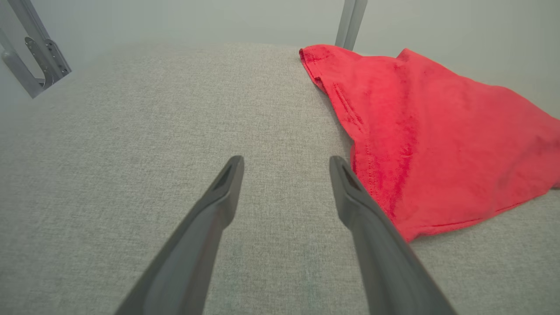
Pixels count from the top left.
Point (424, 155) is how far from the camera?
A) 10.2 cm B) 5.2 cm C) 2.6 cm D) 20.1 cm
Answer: D) 20.1 cm
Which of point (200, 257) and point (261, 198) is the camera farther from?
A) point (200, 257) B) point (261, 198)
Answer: B) point (261, 198)
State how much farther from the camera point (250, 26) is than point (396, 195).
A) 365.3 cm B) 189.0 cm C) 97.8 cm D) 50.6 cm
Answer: D) 50.6 cm
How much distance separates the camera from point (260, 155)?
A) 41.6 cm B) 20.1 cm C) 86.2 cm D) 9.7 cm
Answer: B) 20.1 cm
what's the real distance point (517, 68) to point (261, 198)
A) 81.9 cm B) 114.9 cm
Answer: B) 114.9 cm
